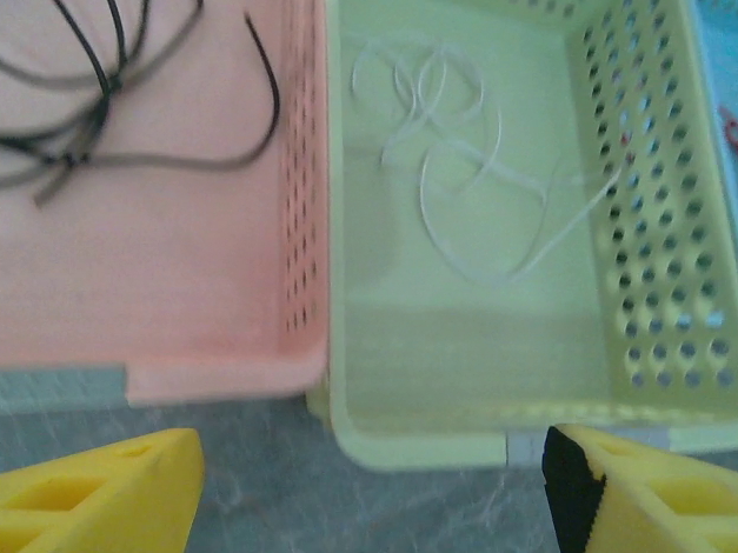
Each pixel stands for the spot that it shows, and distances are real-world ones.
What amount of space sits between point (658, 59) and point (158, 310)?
31.2cm

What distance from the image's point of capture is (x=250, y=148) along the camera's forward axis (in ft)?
0.809

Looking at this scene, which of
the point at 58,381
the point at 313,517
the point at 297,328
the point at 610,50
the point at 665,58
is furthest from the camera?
the point at 610,50

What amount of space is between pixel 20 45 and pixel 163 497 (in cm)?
24.6

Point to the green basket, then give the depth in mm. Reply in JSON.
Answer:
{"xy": [463, 390], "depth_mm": 253}

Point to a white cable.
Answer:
(497,170)

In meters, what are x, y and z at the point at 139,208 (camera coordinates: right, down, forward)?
(-0.111, -0.033, 0.222)

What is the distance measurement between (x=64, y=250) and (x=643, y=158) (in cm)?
31.7

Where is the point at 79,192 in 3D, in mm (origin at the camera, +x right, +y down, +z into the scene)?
(-136, -40, 214)

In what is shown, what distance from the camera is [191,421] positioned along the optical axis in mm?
210

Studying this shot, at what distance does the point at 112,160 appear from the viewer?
0.222 m

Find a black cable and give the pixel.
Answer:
(104, 84)

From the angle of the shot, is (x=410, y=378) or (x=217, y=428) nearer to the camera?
(x=217, y=428)

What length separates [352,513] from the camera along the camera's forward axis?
223 mm

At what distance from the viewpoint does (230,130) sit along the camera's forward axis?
0.805ft

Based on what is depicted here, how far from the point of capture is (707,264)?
24.1cm

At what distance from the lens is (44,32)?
0.226m

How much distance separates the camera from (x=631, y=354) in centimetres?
27.7

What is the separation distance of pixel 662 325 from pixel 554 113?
159 mm

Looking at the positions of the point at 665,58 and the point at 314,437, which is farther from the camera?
the point at 665,58

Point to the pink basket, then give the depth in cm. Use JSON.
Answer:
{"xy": [227, 378], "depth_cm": 14.2}
